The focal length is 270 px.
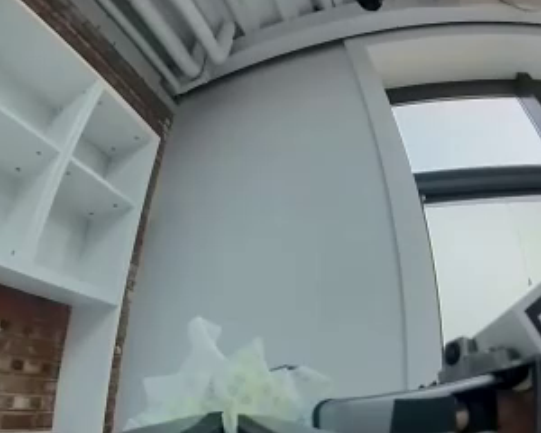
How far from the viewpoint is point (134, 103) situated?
1.34m

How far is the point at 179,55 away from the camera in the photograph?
1297 mm

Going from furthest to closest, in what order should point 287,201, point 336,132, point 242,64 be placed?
1. point 242,64
2. point 336,132
3. point 287,201

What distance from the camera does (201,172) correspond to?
1306mm

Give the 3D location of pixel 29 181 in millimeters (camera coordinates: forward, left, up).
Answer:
(587, 645, 133)

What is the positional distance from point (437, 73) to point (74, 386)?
7.338ft

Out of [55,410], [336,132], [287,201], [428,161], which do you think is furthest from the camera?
[428,161]

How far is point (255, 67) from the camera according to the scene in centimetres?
165.0

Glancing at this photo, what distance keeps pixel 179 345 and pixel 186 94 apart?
1.59 m

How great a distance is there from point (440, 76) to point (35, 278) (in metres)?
2.07

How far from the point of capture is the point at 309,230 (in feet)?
3.19

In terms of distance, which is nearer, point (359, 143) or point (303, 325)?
point (303, 325)

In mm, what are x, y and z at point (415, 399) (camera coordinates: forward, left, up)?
(119, -82, -92)

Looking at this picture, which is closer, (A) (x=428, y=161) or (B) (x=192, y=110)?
(A) (x=428, y=161)

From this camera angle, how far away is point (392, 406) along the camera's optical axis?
0.395 ft

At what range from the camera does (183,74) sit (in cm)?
144.0

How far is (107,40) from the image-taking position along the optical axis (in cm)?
120.3

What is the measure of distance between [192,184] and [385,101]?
0.93 metres

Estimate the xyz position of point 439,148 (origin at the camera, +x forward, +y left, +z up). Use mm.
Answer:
(1330, -844, 363)

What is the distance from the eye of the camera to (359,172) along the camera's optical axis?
1033 mm

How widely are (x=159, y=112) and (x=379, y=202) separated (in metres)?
1.31

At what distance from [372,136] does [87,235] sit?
45.03 inches

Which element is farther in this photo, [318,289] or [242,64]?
[242,64]
